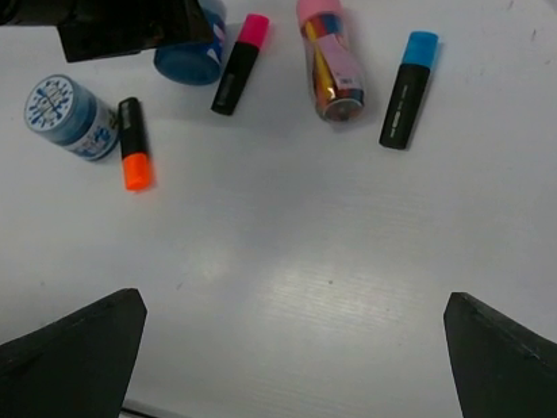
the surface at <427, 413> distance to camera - 14.9 in
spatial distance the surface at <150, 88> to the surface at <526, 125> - 14.8 in
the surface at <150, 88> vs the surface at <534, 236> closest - the surface at <534, 236>
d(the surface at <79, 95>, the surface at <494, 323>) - 19.6 in
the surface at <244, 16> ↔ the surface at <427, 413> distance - 16.4 in
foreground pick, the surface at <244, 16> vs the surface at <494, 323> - the surface at <494, 323>
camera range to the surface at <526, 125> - 16.2 in
